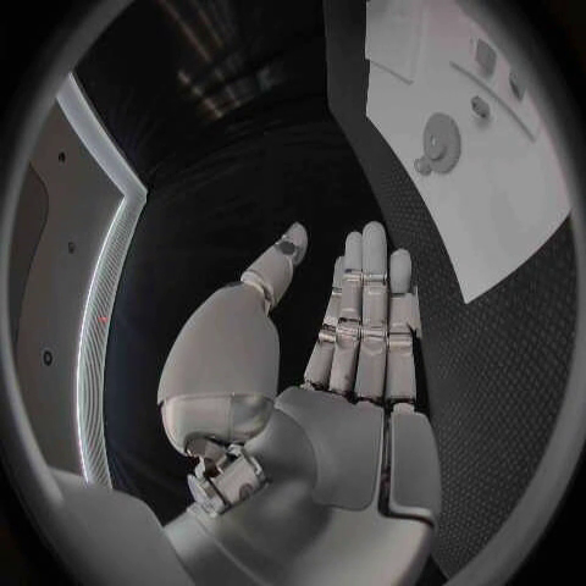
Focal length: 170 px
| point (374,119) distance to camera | 10.0 inches |
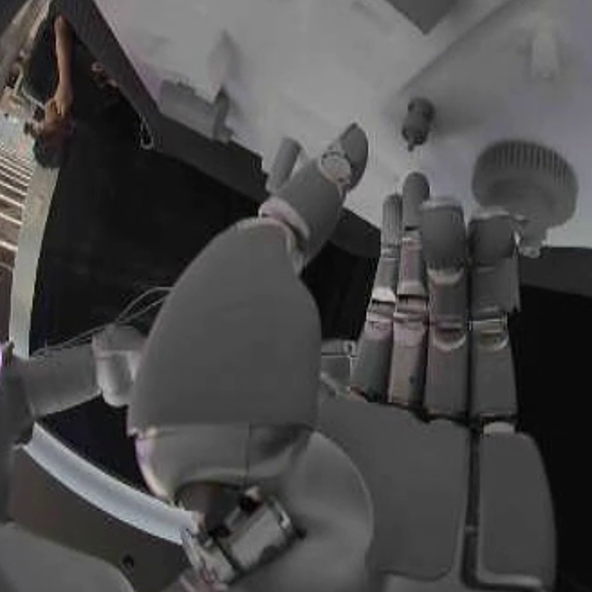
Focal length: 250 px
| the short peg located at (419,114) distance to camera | 3.5 inches |
